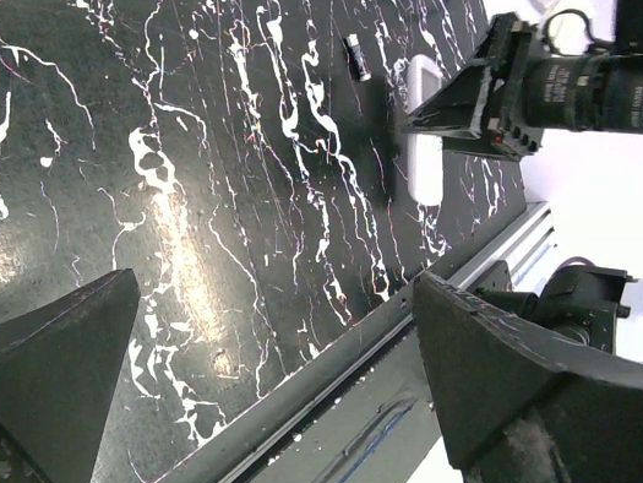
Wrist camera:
**Question:** Measured only along the gripper's pointing direction, how far away from the fingertips is the battery @ (353, 43) (centimeters)? A rough figure will do.
**Answer:** 32

**Question:** Is the gripper more to the left than the battery @ (353, 43) is? (Y/N)
**Answer:** Y.

